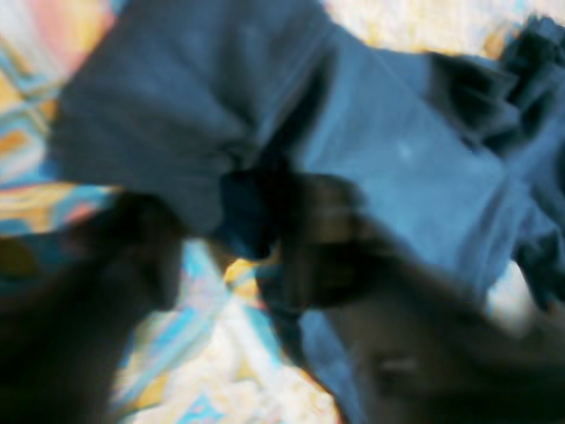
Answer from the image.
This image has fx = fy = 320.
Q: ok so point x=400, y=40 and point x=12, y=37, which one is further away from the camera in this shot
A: point x=400, y=40
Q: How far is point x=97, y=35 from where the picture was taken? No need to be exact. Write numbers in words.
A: nine centimetres
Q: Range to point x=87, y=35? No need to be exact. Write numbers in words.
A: nine centimetres
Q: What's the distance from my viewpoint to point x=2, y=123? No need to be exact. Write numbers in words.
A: seven centimetres
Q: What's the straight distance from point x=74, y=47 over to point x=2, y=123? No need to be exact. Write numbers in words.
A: three centimetres
